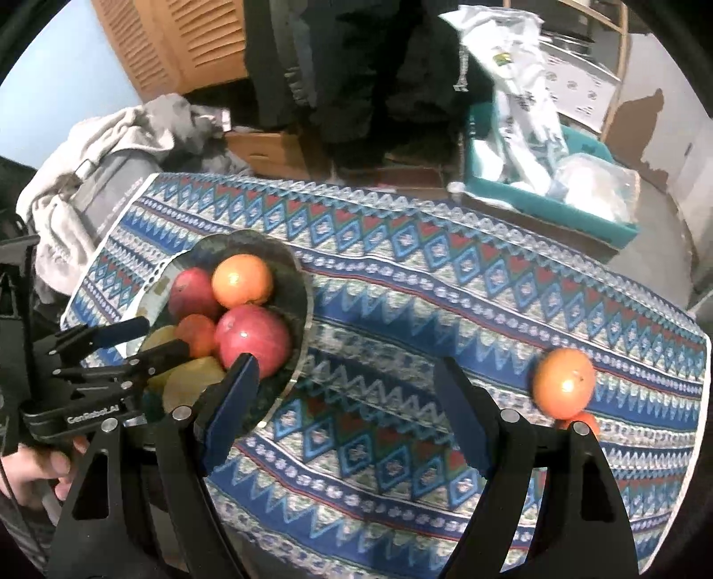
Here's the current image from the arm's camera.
Any idea how far pixel (x=545, y=217) is from pixel (x=481, y=104), in millimeters? Leave out the unit. 268
Is the camera more than 200 millimeters away from pixel (x=545, y=217)? (Y/N) Y
Which one is more in the foreground, pixel (x=490, y=381) or pixel (x=153, y=126)? pixel (x=490, y=381)
Which is the more distant of pixel (x=323, y=195) and pixel (x=481, y=104)? pixel (x=481, y=104)
What's farther from the viewpoint: pixel (x=527, y=107) or pixel (x=282, y=320)? pixel (x=527, y=107)
how far is pixel (x=527, y=107) from pixel (x=282, y=320) in real life
Give it in millimeters. Leave out the unit. 458
Can you estimate how far pixel (x=323, y=195) is from pixel (x=153, y=126), in millimeters? Leave out the unit. 549
